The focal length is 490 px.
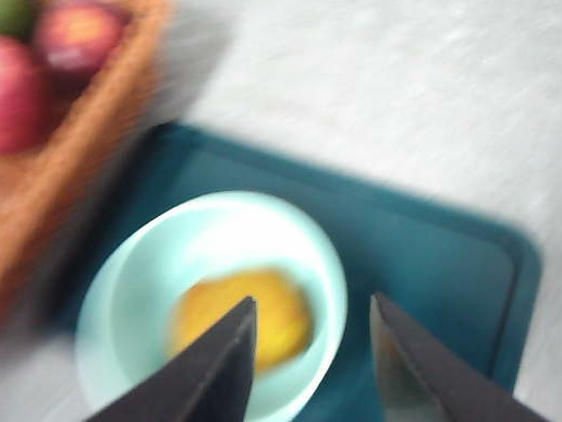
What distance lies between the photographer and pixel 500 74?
1.074 ft

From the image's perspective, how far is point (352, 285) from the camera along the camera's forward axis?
0.287 meters

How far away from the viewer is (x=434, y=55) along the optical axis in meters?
0.342

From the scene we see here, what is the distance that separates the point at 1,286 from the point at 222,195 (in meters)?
0.133

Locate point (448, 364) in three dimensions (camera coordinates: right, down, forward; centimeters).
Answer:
(2.9, 2.7, 8.6)

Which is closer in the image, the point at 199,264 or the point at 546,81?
the point at 199,264

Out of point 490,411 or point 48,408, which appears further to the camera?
point 48,408

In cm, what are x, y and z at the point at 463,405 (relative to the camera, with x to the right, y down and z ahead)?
(2.8, 2.9, 7.4)

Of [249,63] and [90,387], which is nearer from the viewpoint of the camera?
[90,387]

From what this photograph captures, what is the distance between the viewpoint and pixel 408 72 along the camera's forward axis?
34.0 cm

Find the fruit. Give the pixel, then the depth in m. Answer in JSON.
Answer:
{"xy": [275, 317], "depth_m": 0.246}

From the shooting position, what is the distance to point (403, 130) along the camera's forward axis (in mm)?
323

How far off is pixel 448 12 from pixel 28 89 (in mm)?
292

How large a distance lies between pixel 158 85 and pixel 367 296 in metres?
0.217

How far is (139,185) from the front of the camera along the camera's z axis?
0.337 meters

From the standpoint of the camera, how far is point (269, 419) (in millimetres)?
220

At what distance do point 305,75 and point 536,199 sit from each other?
17.6 cm

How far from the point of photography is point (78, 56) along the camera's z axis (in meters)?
0.311
